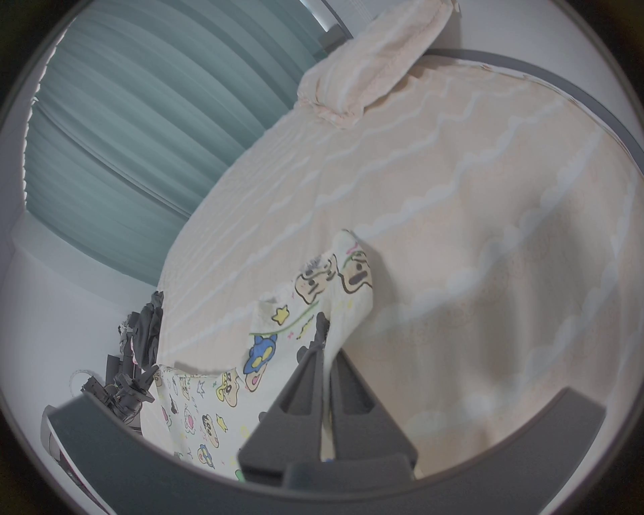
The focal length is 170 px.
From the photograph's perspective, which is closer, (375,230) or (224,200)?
(375,230)

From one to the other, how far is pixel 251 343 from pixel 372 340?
12.1 centimetres

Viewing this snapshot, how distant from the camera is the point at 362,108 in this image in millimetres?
258

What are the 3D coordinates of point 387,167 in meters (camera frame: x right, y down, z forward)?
(0.076, -0.103, 0.177)

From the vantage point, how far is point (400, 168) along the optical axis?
0.167 m

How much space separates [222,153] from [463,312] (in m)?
1.464

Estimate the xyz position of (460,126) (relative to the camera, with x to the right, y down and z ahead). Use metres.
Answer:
(0.162, -0.153, 0.137)

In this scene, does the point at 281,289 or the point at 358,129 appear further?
the point at 358,129

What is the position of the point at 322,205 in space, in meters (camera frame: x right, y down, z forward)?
(0.001, -0.065, 0.212)

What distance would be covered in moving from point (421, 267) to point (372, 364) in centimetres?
8.0

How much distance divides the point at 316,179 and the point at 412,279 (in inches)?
7.87

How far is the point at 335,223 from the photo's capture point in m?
0.185

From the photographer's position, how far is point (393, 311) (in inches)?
4.64

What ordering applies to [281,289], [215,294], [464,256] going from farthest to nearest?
[215,294] → [281,289] → [464,256]

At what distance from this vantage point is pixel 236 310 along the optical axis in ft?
0.763

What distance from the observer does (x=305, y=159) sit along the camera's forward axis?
300mm

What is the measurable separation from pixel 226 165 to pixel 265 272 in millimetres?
1297

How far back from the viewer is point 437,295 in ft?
0.346

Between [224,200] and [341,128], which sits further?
[224,200]

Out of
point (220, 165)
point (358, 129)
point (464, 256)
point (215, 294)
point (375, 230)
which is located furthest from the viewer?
point (220, 165)

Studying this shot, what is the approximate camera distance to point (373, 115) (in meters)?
0.244

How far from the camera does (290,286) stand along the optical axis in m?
0.179

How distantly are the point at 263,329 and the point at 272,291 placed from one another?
0.167 ft
